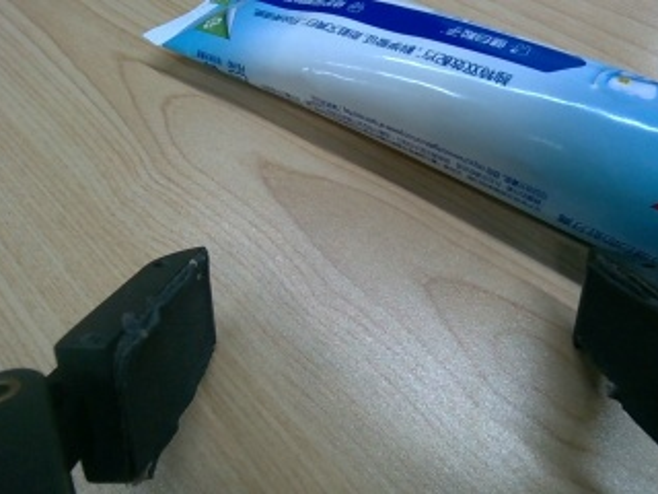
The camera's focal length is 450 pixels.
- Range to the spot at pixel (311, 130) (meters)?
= 0.135
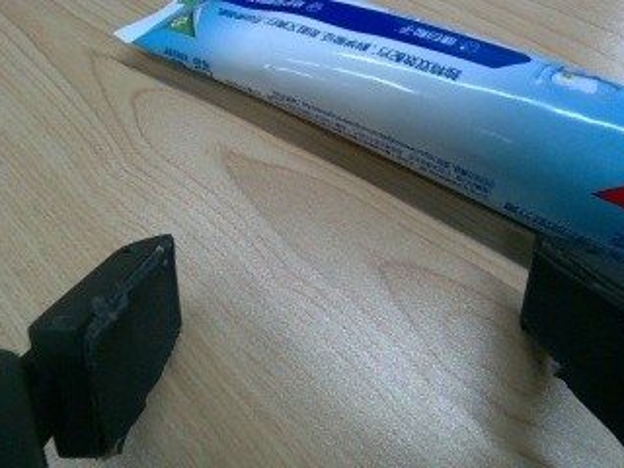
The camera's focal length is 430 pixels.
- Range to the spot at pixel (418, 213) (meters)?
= 0.118
